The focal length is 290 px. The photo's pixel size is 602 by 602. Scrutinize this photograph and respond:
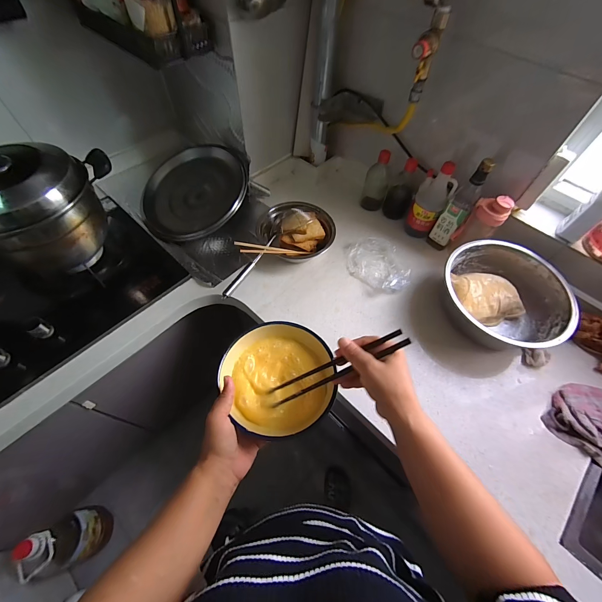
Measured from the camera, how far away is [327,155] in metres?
1.057

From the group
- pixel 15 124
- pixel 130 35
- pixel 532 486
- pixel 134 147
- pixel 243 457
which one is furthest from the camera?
pixel 134 147

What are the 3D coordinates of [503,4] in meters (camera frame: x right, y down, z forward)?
(0.455, -0.665, 0.656)

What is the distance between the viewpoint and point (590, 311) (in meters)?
0.758

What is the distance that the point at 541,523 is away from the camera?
555mm

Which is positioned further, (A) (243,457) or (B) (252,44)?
(B) (252,44)

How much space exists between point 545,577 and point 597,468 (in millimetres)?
524

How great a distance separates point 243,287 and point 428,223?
0.571 meters

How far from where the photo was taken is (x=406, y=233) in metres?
0.956

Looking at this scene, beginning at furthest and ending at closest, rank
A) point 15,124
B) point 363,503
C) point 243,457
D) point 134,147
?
1. point 363,503
2. point 134,147
3. point 15,124
4. point 243,457

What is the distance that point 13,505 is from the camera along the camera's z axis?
3.329 feet

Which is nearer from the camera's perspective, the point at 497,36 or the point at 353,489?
the point at 497,36

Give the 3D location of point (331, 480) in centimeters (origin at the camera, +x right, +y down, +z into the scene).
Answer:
(13.0, 77.5, 126.7)

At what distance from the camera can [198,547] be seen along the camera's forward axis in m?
0.326

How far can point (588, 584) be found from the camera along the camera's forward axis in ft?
1.711

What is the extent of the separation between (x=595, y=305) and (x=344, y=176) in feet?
2.775

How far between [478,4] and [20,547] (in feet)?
6.323

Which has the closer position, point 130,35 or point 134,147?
point 130,35

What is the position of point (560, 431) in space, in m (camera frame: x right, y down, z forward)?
(0.574, 0.289, 0.648)

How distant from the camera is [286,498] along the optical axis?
1.272 metres

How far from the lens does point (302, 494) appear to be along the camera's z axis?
1286 mm

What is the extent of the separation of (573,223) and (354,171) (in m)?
0.655

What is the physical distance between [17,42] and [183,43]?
521 millimetres
